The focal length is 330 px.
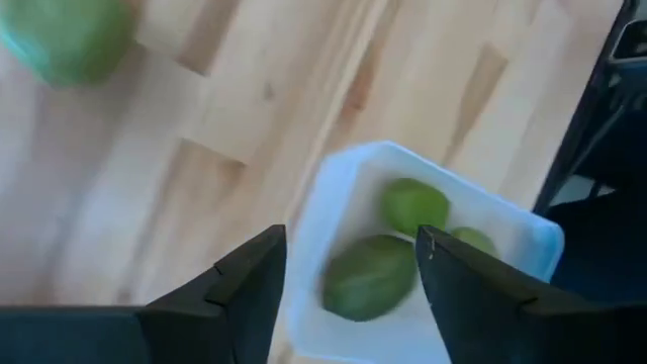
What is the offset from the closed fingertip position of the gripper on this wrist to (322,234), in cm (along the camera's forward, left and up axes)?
(13.8, 1.2, -1.8)

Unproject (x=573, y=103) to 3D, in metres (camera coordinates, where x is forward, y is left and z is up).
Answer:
(0.324, -0.248, 0.081)

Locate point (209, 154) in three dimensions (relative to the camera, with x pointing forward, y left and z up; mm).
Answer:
(211, 75, 20)

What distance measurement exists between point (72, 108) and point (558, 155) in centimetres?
40.5

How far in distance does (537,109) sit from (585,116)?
6.2 cm

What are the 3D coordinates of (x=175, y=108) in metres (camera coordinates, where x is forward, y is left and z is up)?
(0.199, 0.092, 0.046)

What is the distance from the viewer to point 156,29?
18.9 centimetres

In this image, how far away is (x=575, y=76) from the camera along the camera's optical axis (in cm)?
31.9

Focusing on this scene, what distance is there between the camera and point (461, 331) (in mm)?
78

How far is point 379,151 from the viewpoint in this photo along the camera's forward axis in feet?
0.83

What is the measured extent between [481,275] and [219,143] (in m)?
0.18

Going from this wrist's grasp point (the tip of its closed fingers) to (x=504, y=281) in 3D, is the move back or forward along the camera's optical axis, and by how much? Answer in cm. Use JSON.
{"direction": "back", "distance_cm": 4.3}

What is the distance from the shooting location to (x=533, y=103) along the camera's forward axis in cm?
30.4

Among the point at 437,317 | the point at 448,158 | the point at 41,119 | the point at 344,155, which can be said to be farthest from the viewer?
the point at 448,158

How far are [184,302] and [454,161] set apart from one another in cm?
26.6

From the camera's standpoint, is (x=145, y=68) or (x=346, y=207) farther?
(x=346, y=207)

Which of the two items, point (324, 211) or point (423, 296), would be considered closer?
point (324, 211)

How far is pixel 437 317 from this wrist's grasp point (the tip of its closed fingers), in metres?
0.03

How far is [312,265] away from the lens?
249 mm

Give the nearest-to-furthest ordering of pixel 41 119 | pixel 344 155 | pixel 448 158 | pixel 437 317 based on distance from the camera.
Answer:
pixel 437 317 < pixel 41 119 < pixel 344 155 < pixel 448 158

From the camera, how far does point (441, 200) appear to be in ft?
0.75

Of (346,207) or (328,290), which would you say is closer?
(328,290)

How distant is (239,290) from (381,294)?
17.1 centimetres

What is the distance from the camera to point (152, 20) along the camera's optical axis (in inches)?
7.37

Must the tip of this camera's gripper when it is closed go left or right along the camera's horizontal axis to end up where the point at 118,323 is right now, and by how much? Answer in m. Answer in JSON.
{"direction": "left", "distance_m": 0.032}

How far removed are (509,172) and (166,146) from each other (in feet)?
0.95

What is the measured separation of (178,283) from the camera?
217mm
